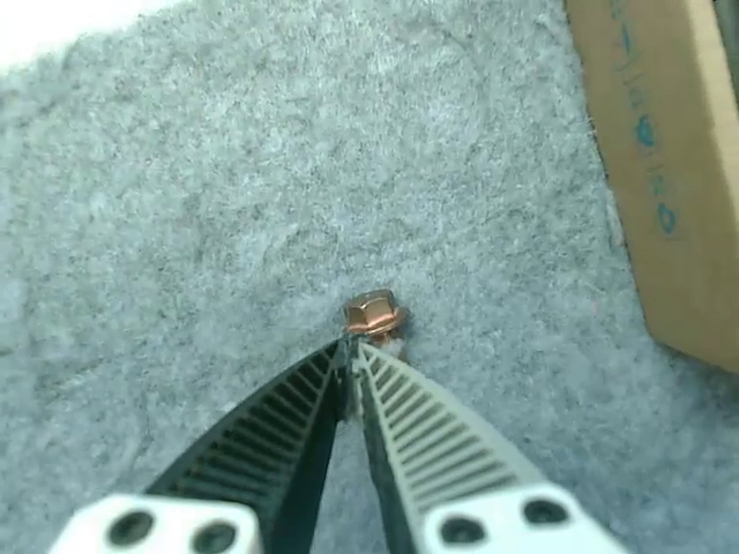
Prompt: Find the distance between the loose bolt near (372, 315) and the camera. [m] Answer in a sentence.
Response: The loose bolt near (372, 315) sits 0.144 m from the camera.

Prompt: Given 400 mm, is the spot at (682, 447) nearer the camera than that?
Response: Yep

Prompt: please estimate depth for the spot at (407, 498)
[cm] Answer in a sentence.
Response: The range from the camera to the spot at (407, 498) is 8.2 cm.

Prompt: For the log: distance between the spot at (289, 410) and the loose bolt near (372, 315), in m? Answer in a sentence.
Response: The segment joining the spot at (289, 410) and the loose bolt near (372, 315) has a length of 0.045 m.

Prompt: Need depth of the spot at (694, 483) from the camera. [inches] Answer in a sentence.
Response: The distance from the camera to the spot at (694, 483) is 6.4 in.

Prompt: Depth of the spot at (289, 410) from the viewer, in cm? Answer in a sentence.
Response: The estimated depth of the spot at (289, 410) from the camera is 10.6 cm.

